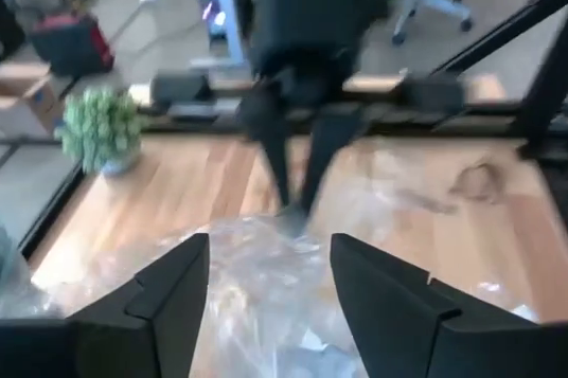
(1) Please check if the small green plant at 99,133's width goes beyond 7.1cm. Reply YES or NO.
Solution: YES
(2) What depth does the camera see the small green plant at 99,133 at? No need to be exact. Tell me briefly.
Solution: The range from the camera to the small green plant at 99,133 is 0.54m.
